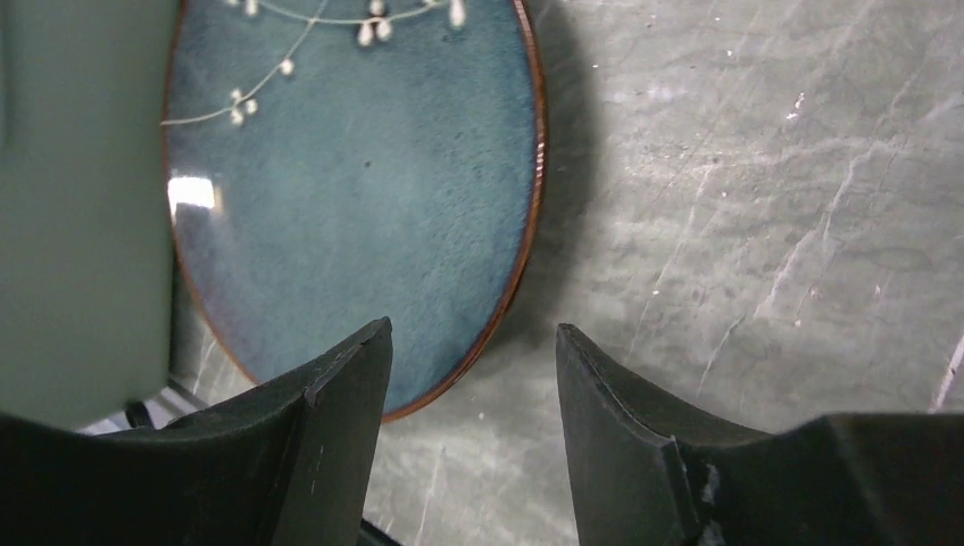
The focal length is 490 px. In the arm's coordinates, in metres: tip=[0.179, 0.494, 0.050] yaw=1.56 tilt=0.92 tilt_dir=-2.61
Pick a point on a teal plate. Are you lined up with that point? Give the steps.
Teal plate: at (356, 173)
Where the gripper would land if lowered vertically: (486, 327)
Offset right in the picture ≈ -0.076 m
Offset up in the picture ≈ 0.052 m
Picture right, in the arm's axes = (cos(yaw), sin(yaw)) = (cos(1.56), sin(1.56)) = (0.011, 1.000)
Picture up, in the arm's axes = (-sin(yaw), cos(yaw)) = (-1.000, 0.011)
Move = offset right × picture right + offset up × picture up = -0.076 × (0.011, 1.000) + 0.052 × (-1.000, 0.011) = (-0.053, -0.075) m
New position = tip + move = (0.179, 0.494) + (-0.053, -0.075) = (0.126, 0.419) m
Distance to move = √((-0.053)² + (-0.075)²) = 0.092 m
Lined up (within 0.02 m)? 0.092 ≥ 0.02, so no
